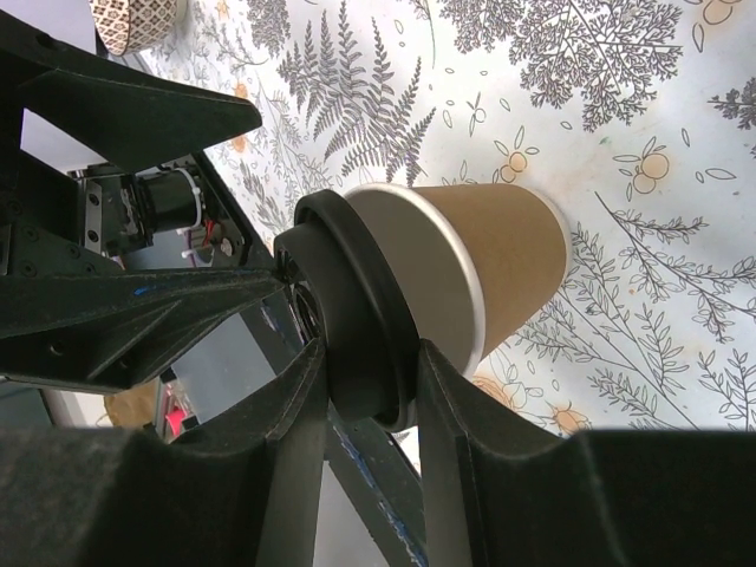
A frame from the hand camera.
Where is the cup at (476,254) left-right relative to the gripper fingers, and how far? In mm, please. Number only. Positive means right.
+35
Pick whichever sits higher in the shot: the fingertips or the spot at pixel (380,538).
the fingertips
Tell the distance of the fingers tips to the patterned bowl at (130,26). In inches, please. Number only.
15.4
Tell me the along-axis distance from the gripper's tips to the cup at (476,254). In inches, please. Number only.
1.1
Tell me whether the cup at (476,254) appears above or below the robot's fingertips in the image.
above
